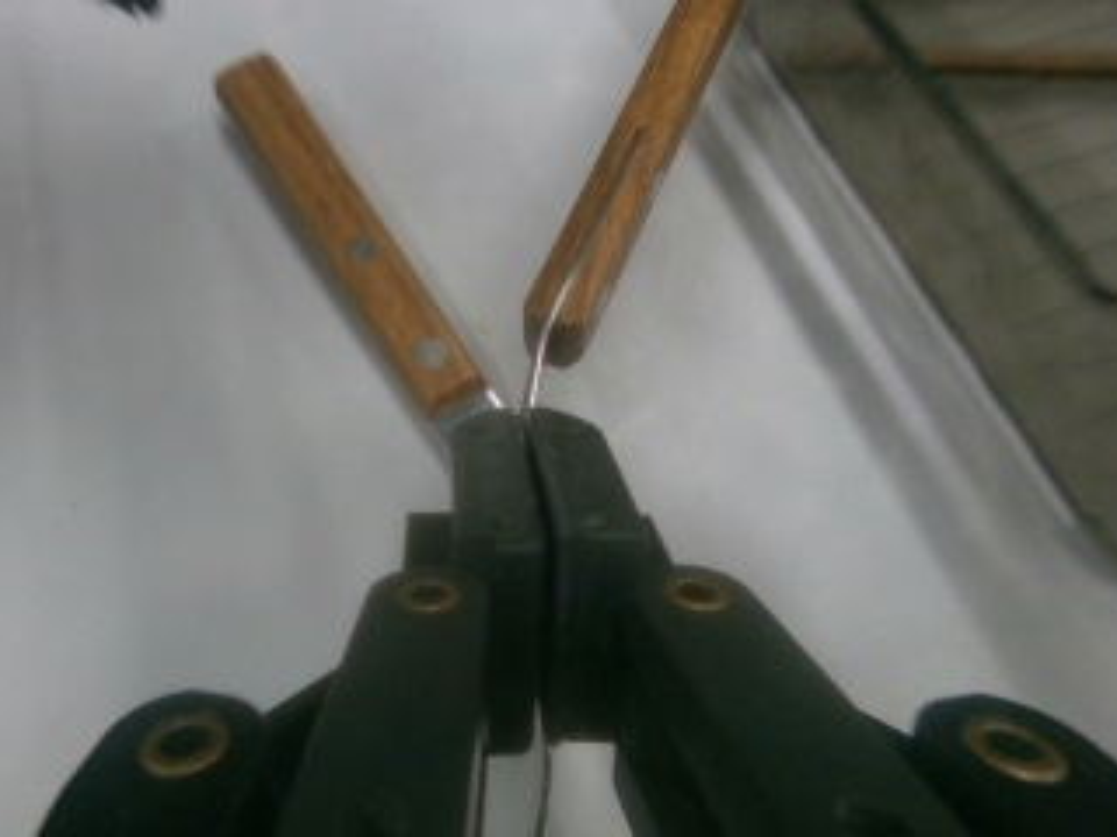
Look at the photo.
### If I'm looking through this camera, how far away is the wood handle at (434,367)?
14cm.

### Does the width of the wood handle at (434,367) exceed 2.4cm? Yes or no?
No.

